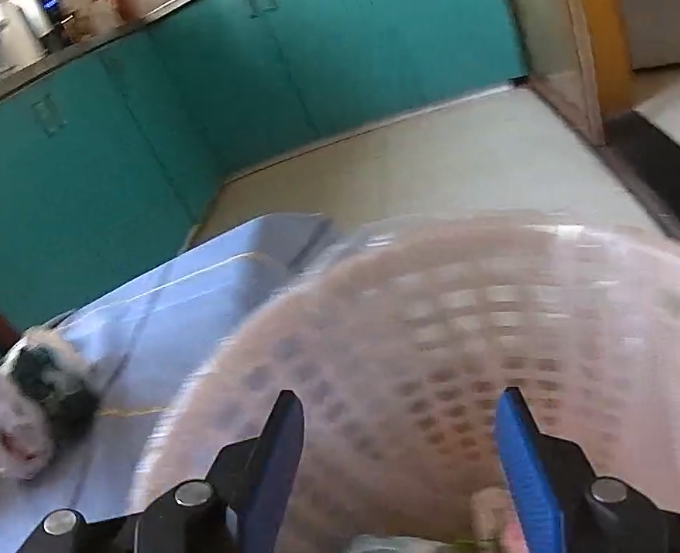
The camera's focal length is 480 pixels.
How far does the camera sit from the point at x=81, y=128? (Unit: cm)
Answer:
114.7 centimetres
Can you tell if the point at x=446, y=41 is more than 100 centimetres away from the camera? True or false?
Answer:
True
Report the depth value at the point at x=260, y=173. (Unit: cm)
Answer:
189.1 centimetres
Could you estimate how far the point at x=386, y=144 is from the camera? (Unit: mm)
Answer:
1654 millimetres
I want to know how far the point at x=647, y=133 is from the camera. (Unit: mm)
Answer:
1098 millimetres
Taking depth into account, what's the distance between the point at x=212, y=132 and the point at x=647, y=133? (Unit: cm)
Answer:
156.5 centimetres
